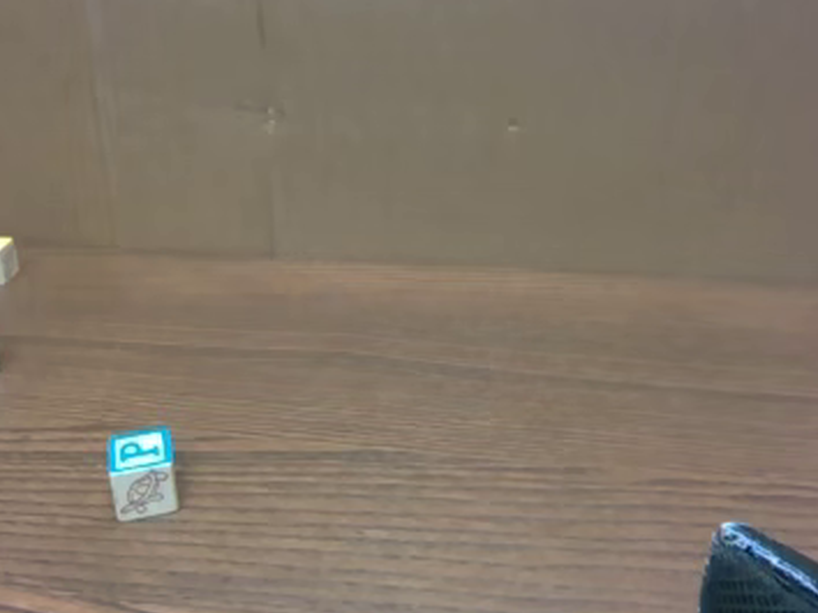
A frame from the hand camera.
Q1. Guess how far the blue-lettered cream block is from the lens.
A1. 36.6 cm

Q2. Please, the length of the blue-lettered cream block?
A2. 4.1 cm

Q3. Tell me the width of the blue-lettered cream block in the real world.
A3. 2.9 cm

